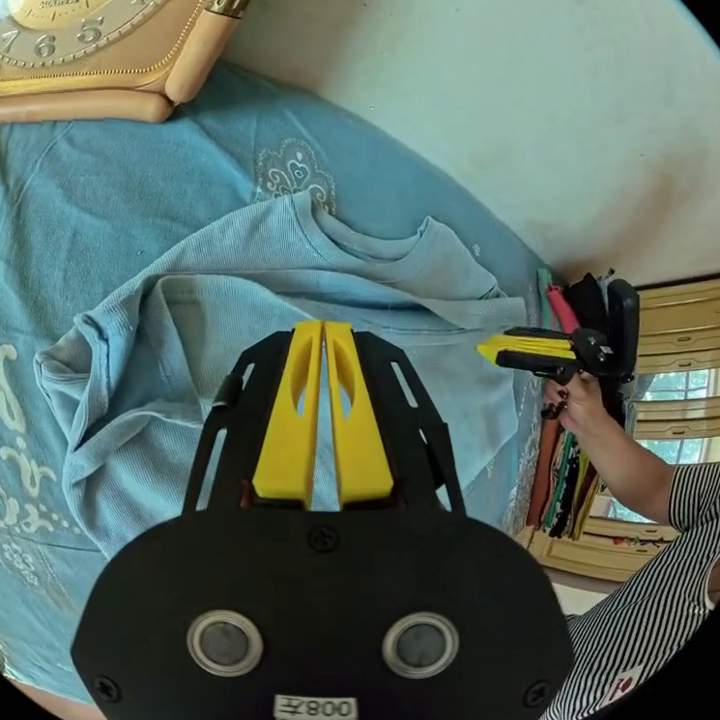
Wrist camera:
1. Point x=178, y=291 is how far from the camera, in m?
about 0.268 meters
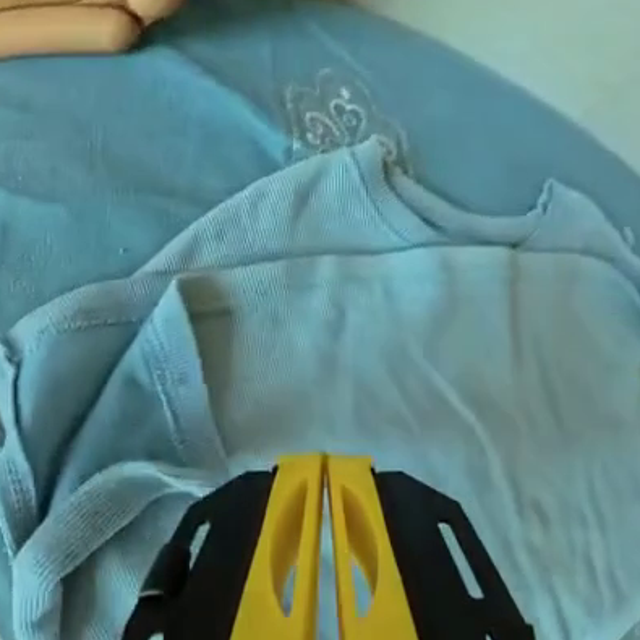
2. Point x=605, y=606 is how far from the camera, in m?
about 0.436 meters
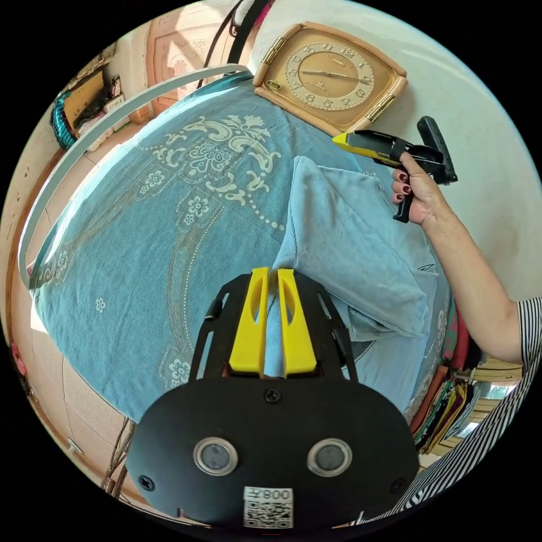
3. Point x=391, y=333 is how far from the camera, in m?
about 0.477 meters
